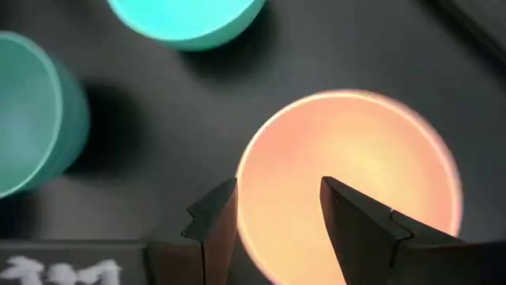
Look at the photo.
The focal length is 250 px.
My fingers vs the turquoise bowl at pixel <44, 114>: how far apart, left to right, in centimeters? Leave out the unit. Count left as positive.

25.3

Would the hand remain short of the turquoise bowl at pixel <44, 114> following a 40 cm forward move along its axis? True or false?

false

